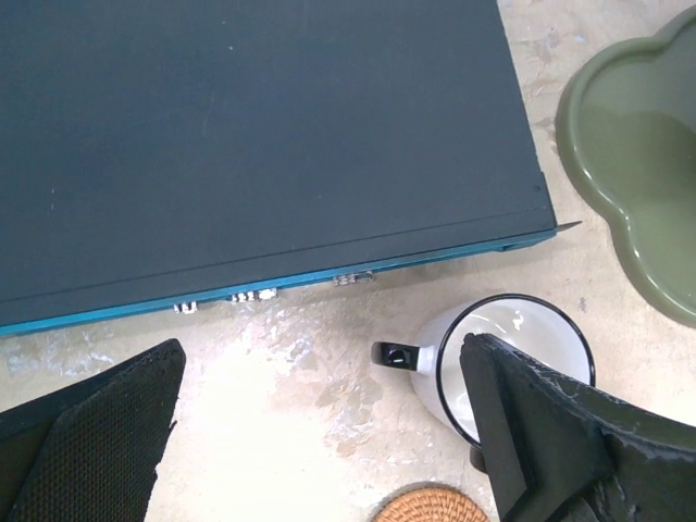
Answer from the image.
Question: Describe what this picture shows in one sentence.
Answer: Two dark gripper fingers reach over a pale, worn surface holding a white mug with a black rim, a large dark-blue box-like object, a green dish with a wavy edge and part of a woven item.

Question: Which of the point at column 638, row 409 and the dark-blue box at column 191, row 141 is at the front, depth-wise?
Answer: point at column 638, row 409

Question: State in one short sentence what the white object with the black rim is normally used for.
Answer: It is normally used for holding drinks.

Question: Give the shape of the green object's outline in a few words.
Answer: Scalloped, with rounded lobes like a flower

